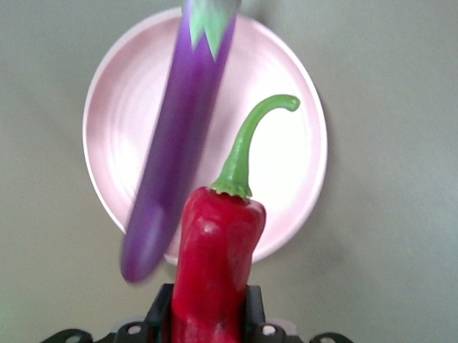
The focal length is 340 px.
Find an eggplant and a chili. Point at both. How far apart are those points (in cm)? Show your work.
Eggplant: at (172, 143), depth ≈ 23.8 cm
Chili: at (212, 282), depth ≈ 12.8 cm
Offset across the image ≈ 7.6 cm
Depth offset = 23.8 − 12.8 = 11.0 cm
Distance = √(offset across the image² + depth offset²) = √(7.6² + 11.0²) = 13.4 cm
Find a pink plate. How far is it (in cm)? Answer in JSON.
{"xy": [294, 163], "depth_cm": 26.3}
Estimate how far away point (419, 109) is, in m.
0.241
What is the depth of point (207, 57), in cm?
21.3
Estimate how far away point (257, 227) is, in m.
0.139
